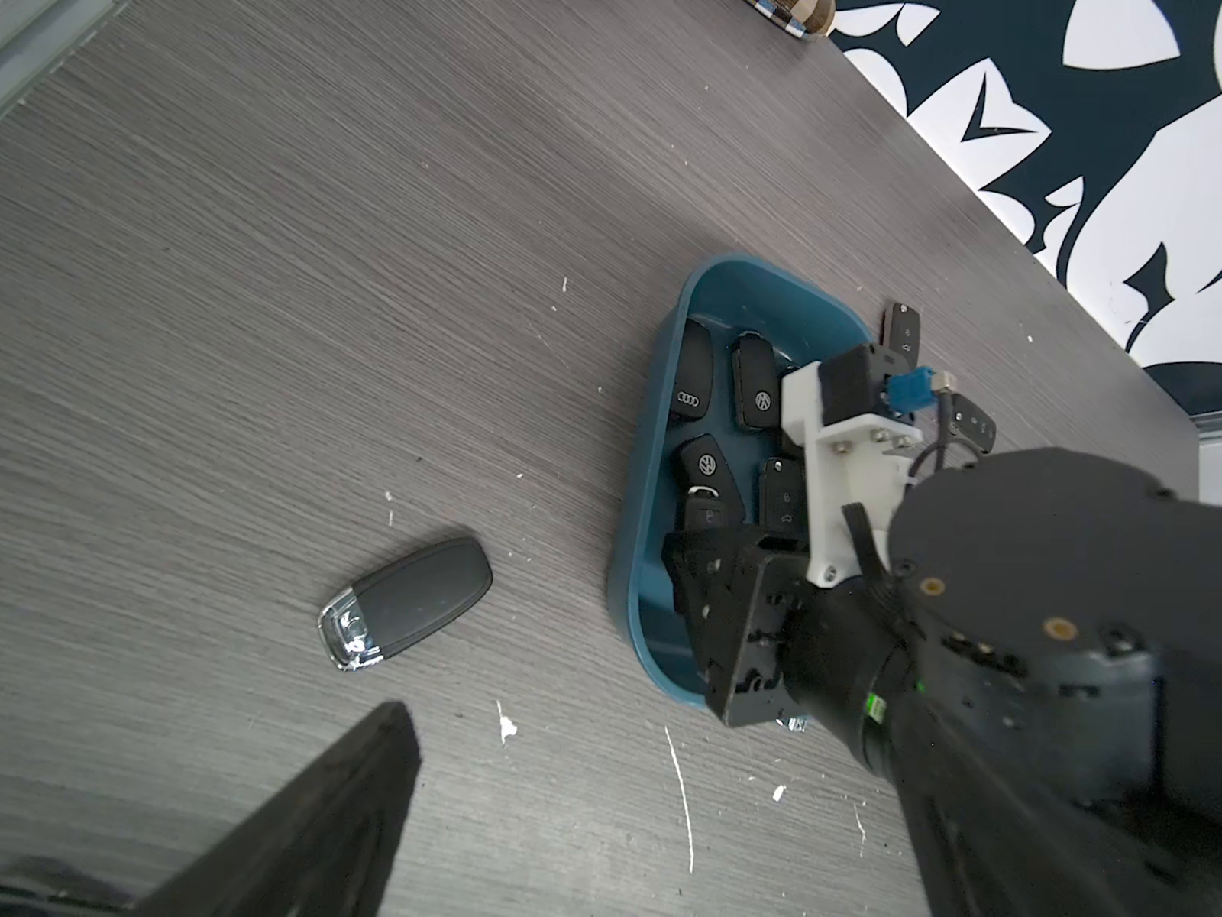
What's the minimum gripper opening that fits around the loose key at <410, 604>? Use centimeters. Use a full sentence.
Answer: A gripper closing on the loose key at <410, 604> needs an opening of about 3.9 centimeters.
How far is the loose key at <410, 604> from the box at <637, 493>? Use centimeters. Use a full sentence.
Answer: The distance from the loose key at <410, 604> to the box at <637, 493> is 12.5 centimeters.
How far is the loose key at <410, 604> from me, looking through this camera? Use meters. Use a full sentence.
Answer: The loose key at <410, 604> is at a depth of 0.253 meters.
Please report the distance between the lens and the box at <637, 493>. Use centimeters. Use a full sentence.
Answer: The box at <637, 493> has a depth from the camera of 27.7 centimeters.
